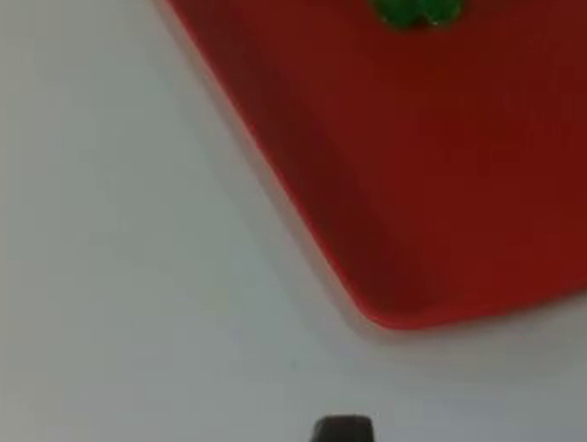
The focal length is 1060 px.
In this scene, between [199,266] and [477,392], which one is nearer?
[477,392]

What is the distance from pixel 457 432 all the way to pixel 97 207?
0.675 feet

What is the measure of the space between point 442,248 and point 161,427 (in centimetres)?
14.7

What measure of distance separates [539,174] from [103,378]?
0.731 feet

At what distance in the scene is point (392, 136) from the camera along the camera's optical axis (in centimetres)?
53.0

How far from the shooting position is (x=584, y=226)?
1.588 ft

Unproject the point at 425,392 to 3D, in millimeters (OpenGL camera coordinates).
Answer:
(55, -71, -440)

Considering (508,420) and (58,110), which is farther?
(58,110)

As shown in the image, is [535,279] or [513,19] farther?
[513,19]

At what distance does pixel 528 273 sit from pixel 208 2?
0.828ft

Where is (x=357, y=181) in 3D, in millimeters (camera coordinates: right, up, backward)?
(31, 19, -512)

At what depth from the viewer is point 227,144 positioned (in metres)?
0.54

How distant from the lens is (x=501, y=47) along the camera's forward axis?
56.4 centimetres

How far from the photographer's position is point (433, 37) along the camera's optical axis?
1.883ft

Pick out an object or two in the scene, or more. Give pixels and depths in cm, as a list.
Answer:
- tray (541,144): 51.8 cm

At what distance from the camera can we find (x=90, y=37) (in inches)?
23.50

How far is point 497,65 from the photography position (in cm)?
55.6

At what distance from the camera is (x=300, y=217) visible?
504 mm
